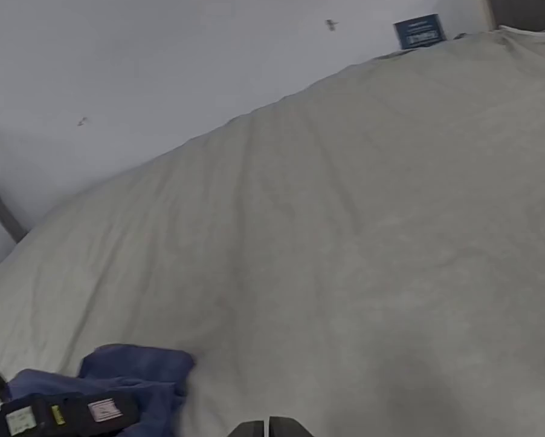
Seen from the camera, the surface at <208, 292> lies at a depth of 37.1 cm.
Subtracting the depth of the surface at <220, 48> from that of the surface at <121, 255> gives -56.3 cm.
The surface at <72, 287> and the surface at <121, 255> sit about 11.4 cm from each other.
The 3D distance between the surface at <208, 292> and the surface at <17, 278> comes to 73.6 cm.
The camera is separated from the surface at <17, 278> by 75.9 cm.
